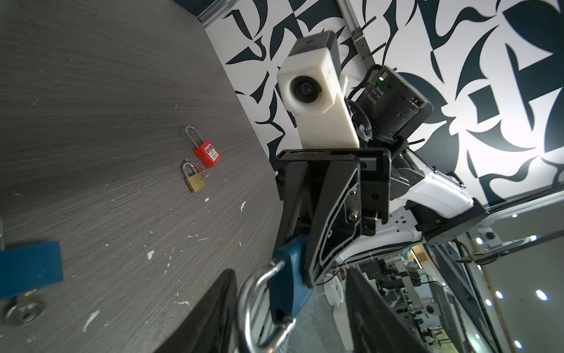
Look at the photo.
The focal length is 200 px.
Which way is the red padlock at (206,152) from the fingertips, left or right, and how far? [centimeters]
16.5 centimeters to the left, more or less.
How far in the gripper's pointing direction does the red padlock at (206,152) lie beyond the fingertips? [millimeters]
About 319 millimeters.
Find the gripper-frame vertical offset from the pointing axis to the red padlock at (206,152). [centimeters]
Shift 6.6 centimeters down.
